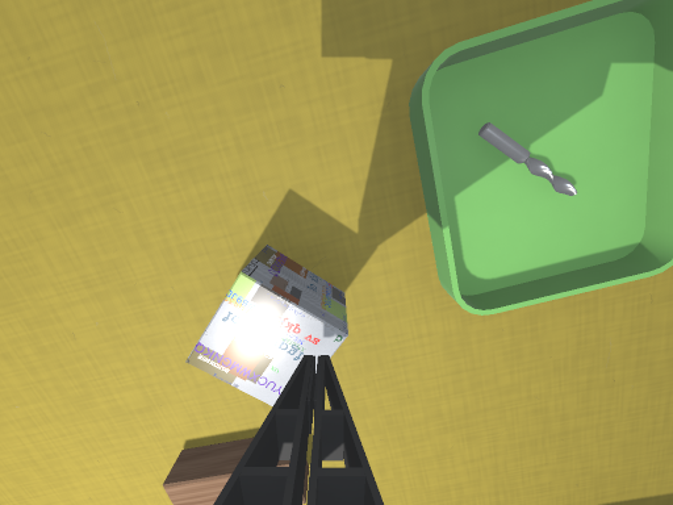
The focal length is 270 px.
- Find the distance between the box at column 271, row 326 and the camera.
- approximately 13.2 centimetres
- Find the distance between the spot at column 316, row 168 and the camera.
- approximately 16.1 centimetres
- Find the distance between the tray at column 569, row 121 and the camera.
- approximately 15.1 centimetres
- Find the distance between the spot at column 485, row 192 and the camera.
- approximately 16.2 centimetres
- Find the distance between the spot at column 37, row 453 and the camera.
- approximately 22.4 centimetres
